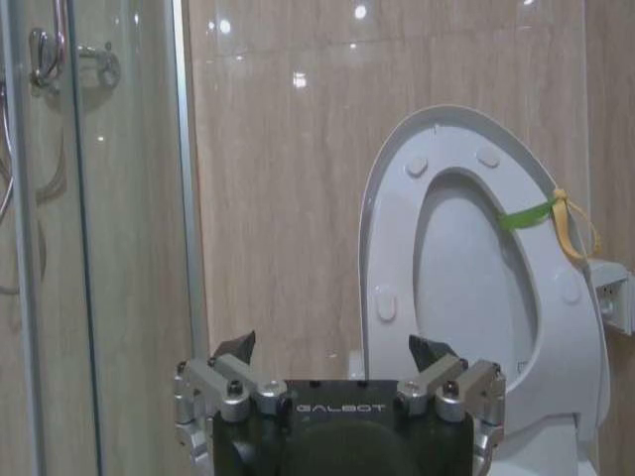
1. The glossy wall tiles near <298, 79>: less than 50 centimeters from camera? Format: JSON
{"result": false}
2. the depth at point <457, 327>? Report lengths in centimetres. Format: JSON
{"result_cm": 58.4}
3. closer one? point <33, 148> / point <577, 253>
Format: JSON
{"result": "point <33, 148>"}
